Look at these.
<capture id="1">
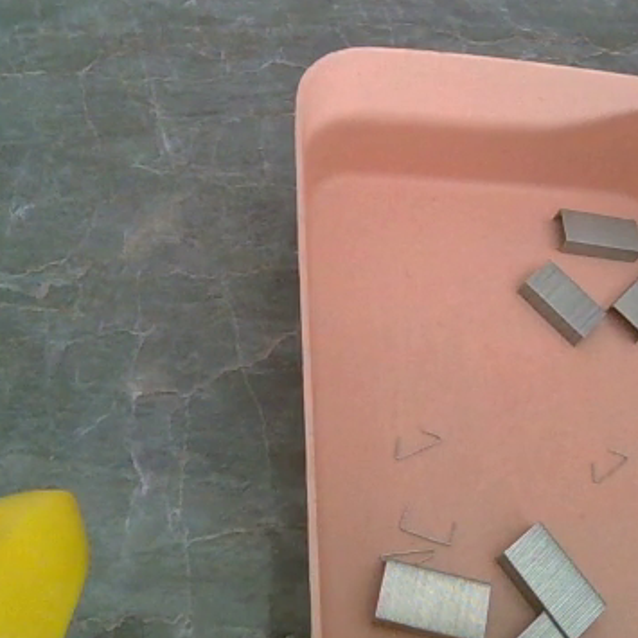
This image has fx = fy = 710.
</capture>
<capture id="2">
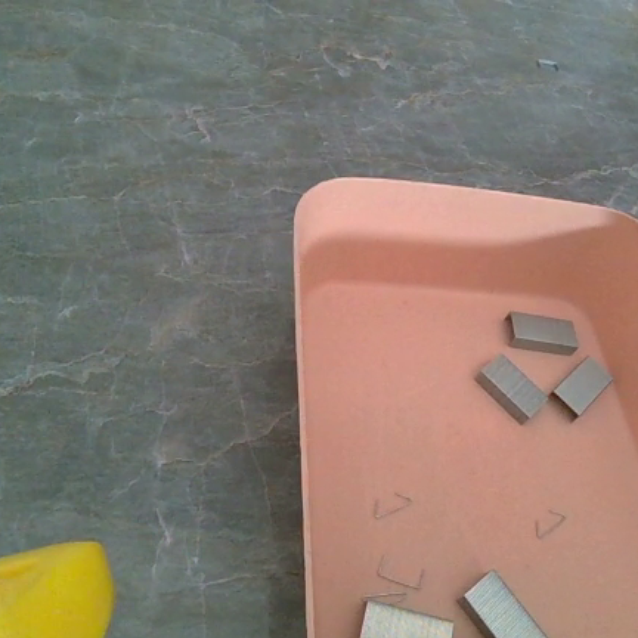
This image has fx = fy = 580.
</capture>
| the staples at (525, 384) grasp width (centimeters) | 1.3 |
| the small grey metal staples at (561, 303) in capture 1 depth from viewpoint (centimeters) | 19.9 |
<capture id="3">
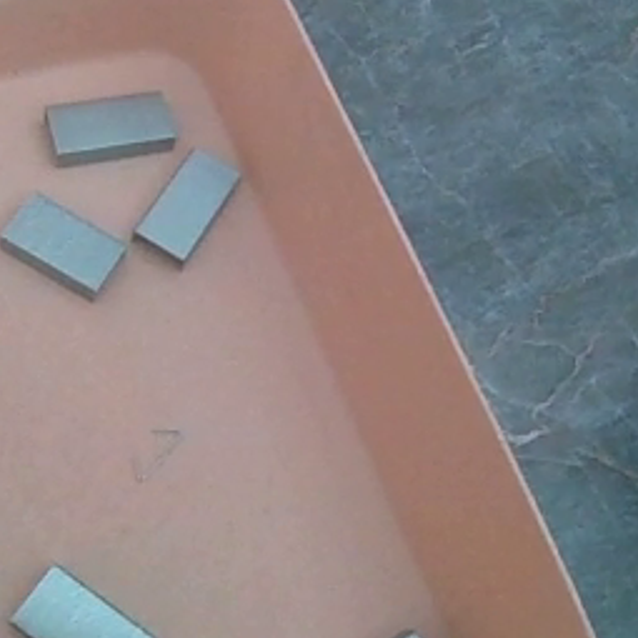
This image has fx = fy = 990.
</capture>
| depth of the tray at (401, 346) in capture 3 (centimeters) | 18.6 |
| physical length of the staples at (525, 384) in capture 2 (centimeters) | 2.3 |
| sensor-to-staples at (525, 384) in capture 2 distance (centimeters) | 20.1 |
